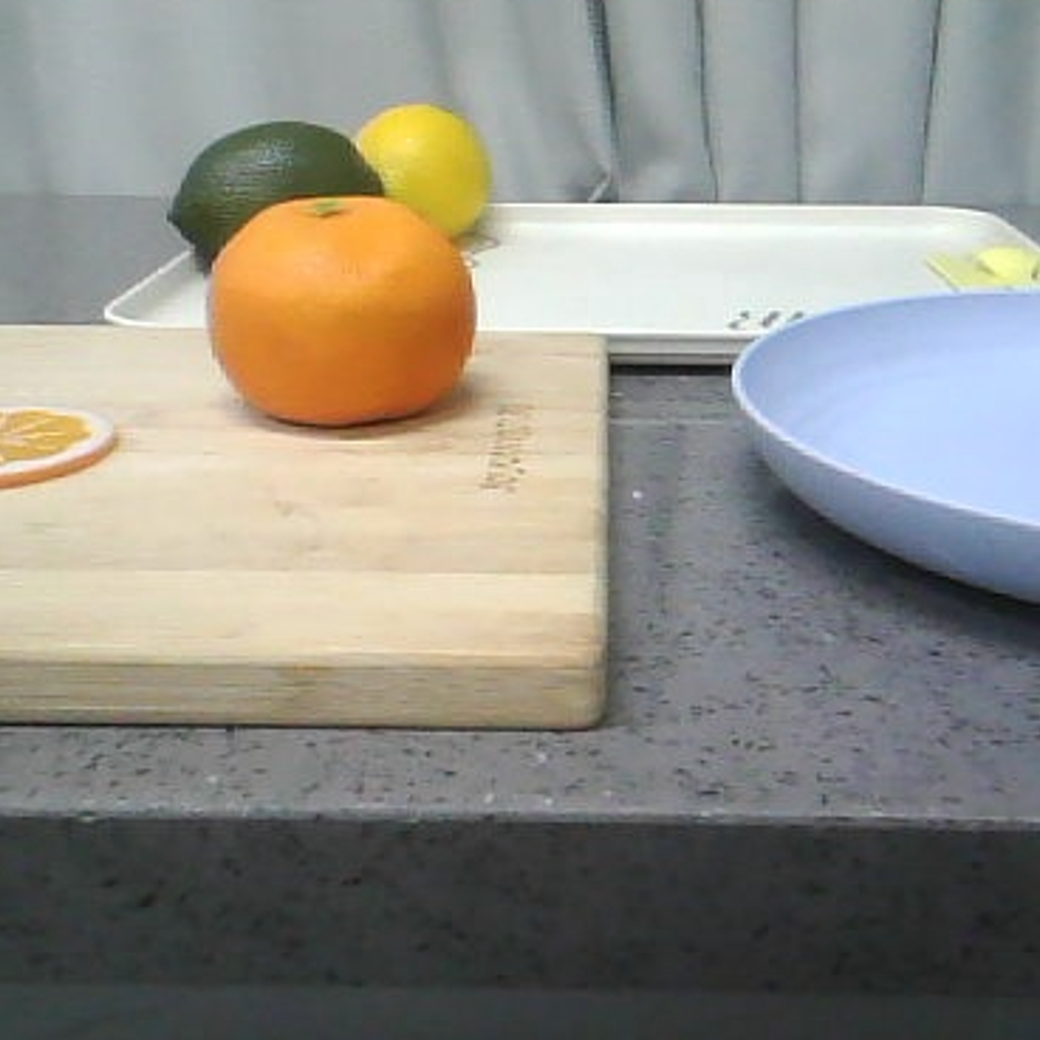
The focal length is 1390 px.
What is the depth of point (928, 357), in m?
0.454
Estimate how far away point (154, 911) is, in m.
0.252
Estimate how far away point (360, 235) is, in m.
0.365
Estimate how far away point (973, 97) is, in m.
0.804
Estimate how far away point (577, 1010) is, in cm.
28.5
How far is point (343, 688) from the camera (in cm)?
26.3
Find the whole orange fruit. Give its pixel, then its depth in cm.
(326, 312), 35.6 cm
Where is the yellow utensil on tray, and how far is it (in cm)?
(993, 267), 60.4 cm
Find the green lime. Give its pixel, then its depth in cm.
(244, 170), 58.5 cm
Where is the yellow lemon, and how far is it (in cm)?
(428, 159), 64.1 cm
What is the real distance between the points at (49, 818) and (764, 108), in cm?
67.2
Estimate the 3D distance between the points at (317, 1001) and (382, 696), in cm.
6.9
